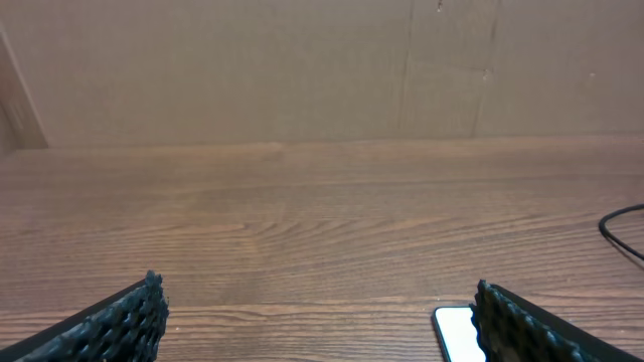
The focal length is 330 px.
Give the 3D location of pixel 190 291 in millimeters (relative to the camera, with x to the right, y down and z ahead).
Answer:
(-128, 106, 315)

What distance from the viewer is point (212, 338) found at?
0.888 feet

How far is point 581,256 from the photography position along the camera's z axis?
344mm

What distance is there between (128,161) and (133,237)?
0.24 meters

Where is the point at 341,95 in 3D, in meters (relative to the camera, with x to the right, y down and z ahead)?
(0.034, -0.156, 0.590)

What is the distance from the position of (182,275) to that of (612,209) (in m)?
0.53

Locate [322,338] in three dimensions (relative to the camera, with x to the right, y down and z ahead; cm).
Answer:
(0.0, 13.0, 27.0)

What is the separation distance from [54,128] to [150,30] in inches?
10.72

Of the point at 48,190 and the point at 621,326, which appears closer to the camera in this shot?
the point at 621,326

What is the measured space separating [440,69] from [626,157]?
0.34 m

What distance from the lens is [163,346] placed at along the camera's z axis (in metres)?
0.27

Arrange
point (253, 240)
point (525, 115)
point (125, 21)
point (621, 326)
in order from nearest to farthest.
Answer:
1. point (621, 326)
2. point (253, 240)
3. point (125, 21)
4. point (525, 115)

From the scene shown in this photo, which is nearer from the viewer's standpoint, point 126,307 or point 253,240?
point 126,307

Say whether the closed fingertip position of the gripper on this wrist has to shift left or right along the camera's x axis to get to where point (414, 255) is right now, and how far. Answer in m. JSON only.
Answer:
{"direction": "right", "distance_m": 0.099}

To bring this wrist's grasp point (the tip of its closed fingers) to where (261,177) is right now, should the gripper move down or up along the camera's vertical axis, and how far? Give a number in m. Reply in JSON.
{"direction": "up", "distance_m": 0.040}

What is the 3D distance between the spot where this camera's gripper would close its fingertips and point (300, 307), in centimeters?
21.8

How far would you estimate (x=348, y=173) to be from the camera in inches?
20.15

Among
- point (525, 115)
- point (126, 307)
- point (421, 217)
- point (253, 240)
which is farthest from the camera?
point (525, 115)

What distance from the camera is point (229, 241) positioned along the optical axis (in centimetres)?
37.8

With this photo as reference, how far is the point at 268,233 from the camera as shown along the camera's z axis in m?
0.39

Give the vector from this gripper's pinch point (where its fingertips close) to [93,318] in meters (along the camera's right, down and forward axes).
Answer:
(-0.046, -0.006, -0.029)

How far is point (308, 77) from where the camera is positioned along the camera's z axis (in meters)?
0.58

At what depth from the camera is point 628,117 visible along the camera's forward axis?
24.62 inches

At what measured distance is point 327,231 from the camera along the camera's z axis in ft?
1.28

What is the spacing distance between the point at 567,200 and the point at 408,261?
263mm

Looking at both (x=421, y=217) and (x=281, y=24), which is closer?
(x=421, y=217)

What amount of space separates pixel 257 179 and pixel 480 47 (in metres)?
0.44
